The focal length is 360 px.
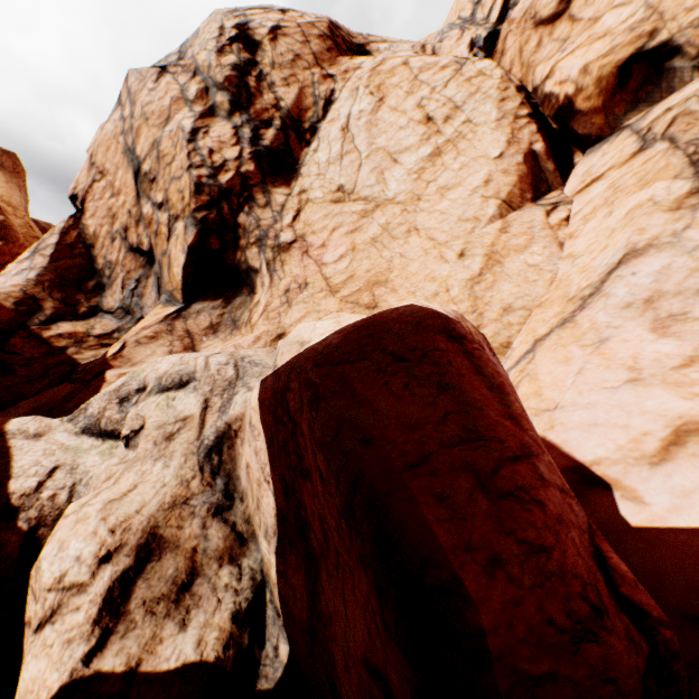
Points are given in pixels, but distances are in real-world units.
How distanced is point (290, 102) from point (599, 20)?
1221 cm

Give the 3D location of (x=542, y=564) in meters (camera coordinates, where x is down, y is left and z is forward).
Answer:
(1.00, -0.90, 1.69)

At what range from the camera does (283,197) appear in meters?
15.2

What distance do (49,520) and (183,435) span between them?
12.2 feet

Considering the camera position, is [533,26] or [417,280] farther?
[533,26]

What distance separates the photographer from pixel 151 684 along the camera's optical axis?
3.43m

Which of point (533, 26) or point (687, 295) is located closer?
point (687, 295)

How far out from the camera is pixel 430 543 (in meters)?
1.64

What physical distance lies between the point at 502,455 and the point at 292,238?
1331cm

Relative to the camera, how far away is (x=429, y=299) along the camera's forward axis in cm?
1028

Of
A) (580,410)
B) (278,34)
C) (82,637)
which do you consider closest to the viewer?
(82,637)

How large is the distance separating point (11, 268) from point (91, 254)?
11.7 feet

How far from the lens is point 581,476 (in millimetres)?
4488

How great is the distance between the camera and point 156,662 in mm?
3570

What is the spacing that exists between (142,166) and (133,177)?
941 mm

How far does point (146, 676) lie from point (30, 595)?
224 cm

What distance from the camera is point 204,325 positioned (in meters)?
14.0

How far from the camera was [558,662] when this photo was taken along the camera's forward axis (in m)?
1.51

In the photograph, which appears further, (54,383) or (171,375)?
(54,383)

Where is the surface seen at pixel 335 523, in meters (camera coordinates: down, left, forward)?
(1.03, 0.08, 2.12)

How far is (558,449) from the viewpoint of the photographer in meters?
5.03

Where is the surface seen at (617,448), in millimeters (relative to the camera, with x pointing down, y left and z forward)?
(1239, -3356, 4527)

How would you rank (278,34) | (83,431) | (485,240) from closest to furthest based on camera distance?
(83,431)
(485,240)
(278,34)
